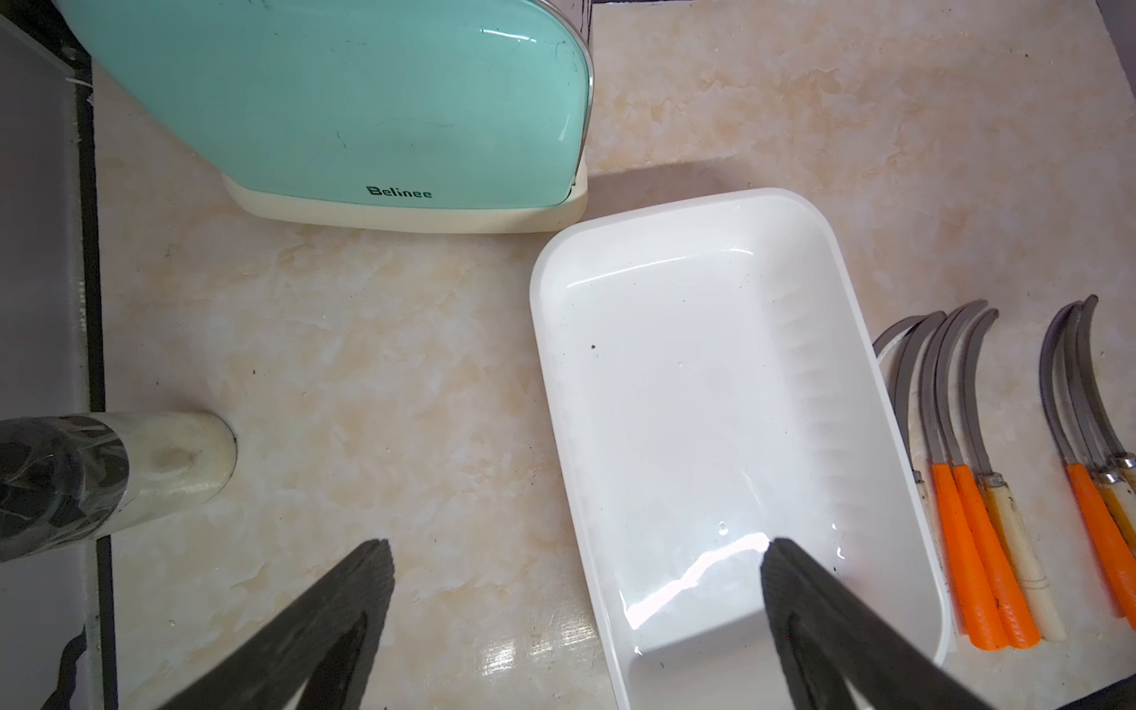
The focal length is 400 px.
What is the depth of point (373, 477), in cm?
30.2
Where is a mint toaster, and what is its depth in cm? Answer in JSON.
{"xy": [344, 99], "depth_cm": 19.8}
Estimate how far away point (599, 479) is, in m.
0.32
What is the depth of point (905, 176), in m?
0.42
